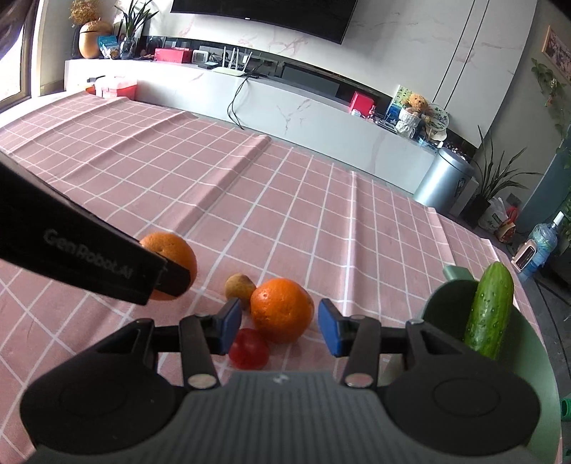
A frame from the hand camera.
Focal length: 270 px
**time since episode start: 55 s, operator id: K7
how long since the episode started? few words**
55 seconds

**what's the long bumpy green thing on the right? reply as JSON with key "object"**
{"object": "cucumber"}

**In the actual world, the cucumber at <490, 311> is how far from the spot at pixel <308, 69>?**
1828 millimetres

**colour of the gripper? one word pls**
black

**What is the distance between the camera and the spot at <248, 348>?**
157 millimetres

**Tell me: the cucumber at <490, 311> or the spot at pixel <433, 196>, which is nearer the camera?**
the cucumber at <490, 311>

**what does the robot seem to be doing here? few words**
picking up produce

